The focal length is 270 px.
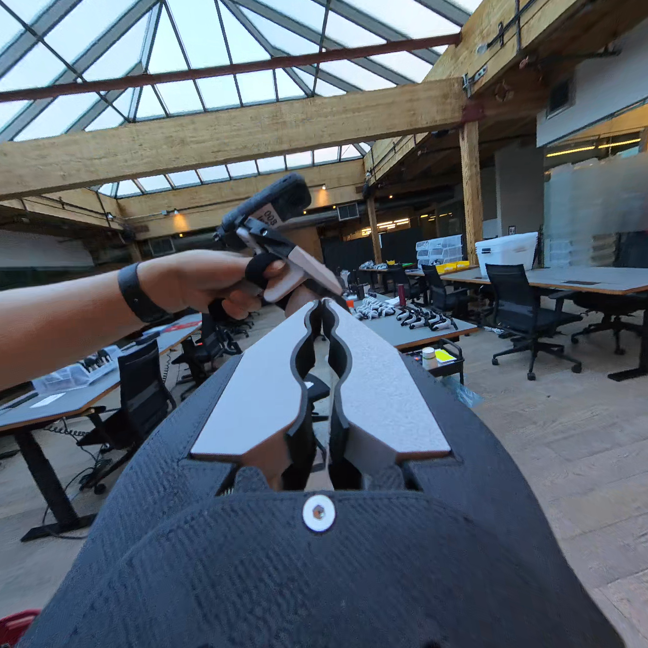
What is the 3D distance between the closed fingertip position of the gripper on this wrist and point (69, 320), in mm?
249

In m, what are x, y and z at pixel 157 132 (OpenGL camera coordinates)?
(-2.153, 2.480, -3.521)

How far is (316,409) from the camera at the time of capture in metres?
2.57

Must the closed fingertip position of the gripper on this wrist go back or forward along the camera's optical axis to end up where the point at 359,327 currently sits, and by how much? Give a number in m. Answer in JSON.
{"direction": "back", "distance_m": 0.044}

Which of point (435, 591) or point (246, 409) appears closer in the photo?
point (435, 591)

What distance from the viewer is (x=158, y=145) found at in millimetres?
3551

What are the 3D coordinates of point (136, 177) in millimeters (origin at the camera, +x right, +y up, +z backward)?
(-2556, 1991, -3701)

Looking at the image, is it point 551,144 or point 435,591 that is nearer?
point 435,591

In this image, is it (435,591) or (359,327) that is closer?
(435,591)

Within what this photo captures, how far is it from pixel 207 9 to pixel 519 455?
7704 mm

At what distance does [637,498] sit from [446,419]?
205.7 centimetres

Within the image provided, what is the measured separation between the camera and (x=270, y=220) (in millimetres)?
338

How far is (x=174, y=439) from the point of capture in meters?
0.07

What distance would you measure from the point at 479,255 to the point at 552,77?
3098mm

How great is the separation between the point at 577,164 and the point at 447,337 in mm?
4380

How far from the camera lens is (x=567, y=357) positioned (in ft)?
7.82

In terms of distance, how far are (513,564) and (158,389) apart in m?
2.67

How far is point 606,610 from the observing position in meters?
0.96

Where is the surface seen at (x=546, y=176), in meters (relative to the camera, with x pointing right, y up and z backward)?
(3.644, 2.421, -4.457)

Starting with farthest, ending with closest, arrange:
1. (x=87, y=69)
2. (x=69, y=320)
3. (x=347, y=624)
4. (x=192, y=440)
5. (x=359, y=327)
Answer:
(x=87, y=69)
(x=69, y=320)
(x=359, y=327)
(x=192, y=440)
(x=347, y=624)

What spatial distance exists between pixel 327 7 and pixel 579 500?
6.56 m

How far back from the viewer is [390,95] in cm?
381.8

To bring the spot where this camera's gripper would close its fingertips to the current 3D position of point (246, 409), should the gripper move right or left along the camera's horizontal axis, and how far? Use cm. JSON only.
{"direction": "left", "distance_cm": 2.0}

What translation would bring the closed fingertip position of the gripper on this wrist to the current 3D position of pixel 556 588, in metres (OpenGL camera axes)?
(0.039, -0.056, 0.109)

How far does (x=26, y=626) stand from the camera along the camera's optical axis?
3.424ft

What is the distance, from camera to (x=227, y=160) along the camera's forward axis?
147.26 inches

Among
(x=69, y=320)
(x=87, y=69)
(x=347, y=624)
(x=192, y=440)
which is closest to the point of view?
(x=347, y=624)
